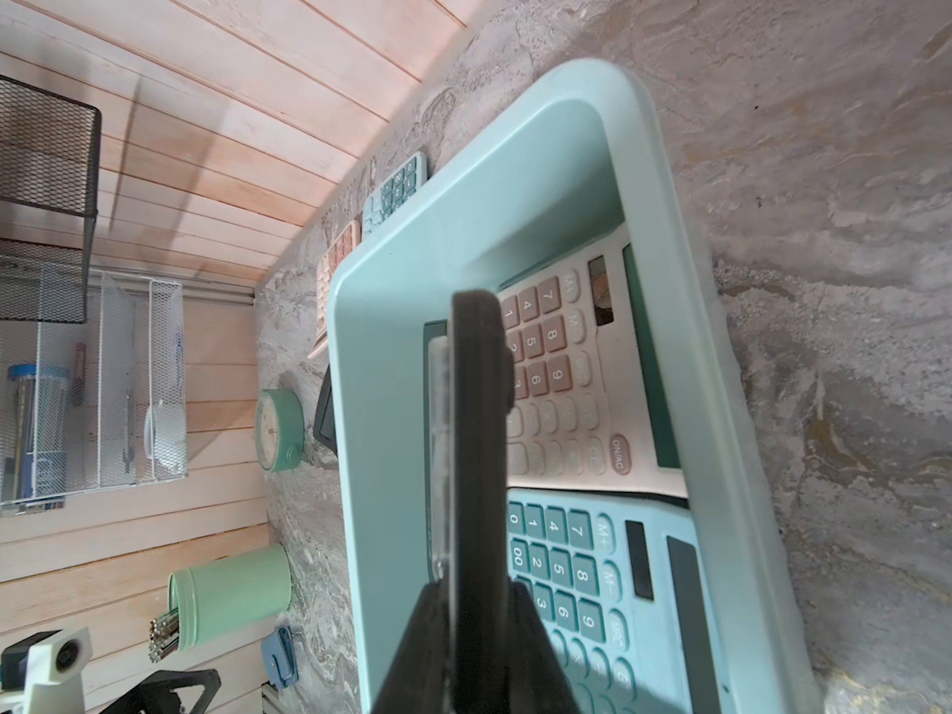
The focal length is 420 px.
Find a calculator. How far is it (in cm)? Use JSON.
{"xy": [590, 438], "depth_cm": 21.8}
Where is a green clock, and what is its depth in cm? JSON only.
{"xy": [280, 412], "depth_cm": 65.9}
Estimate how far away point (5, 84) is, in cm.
41.9
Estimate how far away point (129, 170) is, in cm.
55.5
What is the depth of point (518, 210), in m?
0.207
